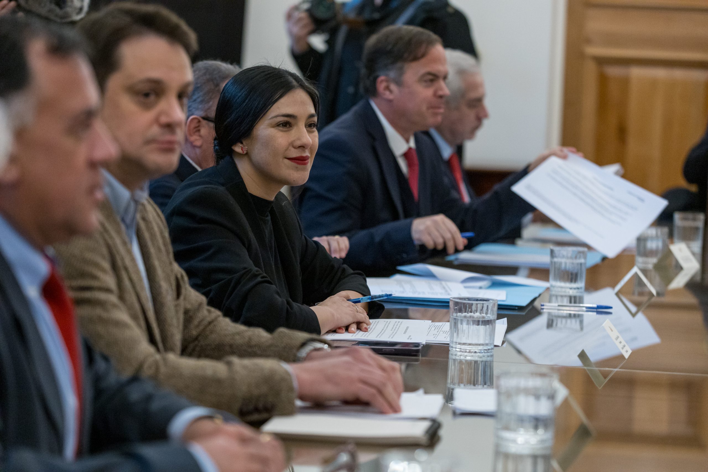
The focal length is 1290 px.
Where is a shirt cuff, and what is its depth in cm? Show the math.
Position in the image: (187, 419)
Edges: (167, 432), (211, 408)
Span in pixels = sqrt((211 - 167)**2 + (432 - 408)**2) = 50 px
Physical span ~ 5.8 cm
Distance from the camera = focal length * physical span / span in pixels = 1290 * 5.8 / 50 = 149.6 cm
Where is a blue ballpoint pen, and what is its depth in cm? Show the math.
Position in the image: (575, 306)
Edges: (541, 305), (612, 308)
Span in pixels = sqrt((612 - 541)**2 + (308 - 305)**2) = 71 px
Physical span ~ 13.5 cm
Distance from the camera = focal length * physical span / span in pixels = 1290 * 13.5 / 71 = 245.3 cm
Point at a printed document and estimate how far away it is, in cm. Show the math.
Position in the image: (590, 203)
Edges: (521, 179), (650, 223)
Span in pixels = sqrt((650 - 521)**2 + (223 - 179)**2) = 136 px
Physical span ~ 31.3 cm
Distance from the camera = focal length * physical span / span in pixels = 1290 * 31.3 / 136 = 296.9 cm
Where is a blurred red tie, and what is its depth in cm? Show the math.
Position in the image: (66, 329)
Edges: (50, 261), (77, 446)
Span in pixels = sqrt((77 - 50)**2 + (446 - 261)**2) = 187 px
Physical span ~ 21.5 cm
Distance from the camera = focal length * physical span / span in pixels = 1290 * 21.5 / 187 = 148.3 cm
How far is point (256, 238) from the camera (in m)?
2.33
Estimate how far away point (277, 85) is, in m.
2.33
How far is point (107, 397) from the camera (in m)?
1.53
